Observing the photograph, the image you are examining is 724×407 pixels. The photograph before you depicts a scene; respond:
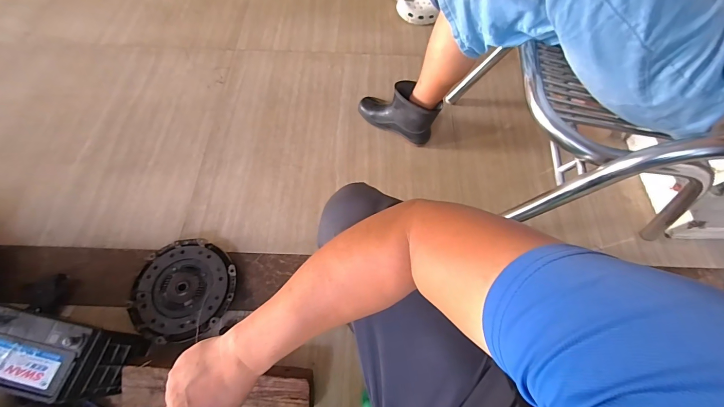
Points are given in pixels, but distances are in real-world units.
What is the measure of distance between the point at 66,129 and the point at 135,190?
41.0 cm

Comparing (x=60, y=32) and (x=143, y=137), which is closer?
(x=143, y=137)

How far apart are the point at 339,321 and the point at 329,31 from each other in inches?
49.50

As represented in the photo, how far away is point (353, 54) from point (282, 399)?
3.719 ft

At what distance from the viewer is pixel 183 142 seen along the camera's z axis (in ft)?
3.420

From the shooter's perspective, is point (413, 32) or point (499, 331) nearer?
point (499, 331)

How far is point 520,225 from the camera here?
0.271 metres

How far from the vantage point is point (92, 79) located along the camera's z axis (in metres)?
1.195

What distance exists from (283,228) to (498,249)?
2.472 ft

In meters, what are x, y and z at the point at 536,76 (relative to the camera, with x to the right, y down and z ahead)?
(0.345, -0.251, 0.644)

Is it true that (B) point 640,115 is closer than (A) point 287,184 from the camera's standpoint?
Yes

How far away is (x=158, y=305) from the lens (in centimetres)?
78.3

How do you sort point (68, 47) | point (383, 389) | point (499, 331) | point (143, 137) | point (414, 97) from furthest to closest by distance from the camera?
point (68, 47) > point (143, 137) > point (414, 97) > point (383, 389) > point (499, 331)

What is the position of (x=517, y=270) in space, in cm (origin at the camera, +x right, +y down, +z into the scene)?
(10.4, 4.5, 21.8)

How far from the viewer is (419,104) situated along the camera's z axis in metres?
0.949

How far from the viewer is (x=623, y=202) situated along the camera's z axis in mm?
1015

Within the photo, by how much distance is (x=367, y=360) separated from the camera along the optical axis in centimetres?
42.5

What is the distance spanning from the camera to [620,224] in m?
0.964

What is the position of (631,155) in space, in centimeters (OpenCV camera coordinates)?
(47.2, -8.5, 57.4)

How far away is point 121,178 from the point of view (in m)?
0.982

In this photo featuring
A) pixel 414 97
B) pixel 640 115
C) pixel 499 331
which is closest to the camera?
pixel 499 331

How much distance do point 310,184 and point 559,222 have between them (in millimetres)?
735

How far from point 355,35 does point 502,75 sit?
1.903ft
